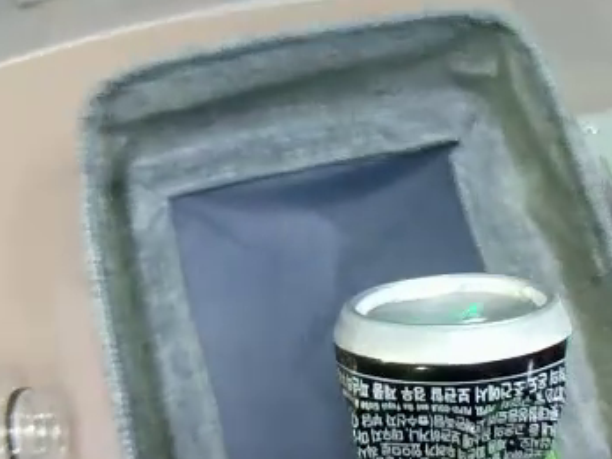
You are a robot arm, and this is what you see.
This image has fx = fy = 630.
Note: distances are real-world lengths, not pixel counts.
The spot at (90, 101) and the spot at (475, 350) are 0.222 metres apart.
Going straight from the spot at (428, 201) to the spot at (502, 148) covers 0.049 metres.
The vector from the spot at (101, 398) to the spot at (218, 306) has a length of 0.078 metres.
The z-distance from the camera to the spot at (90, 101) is 0.270 metres.
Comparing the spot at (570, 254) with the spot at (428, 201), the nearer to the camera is the spot at (570, 254).
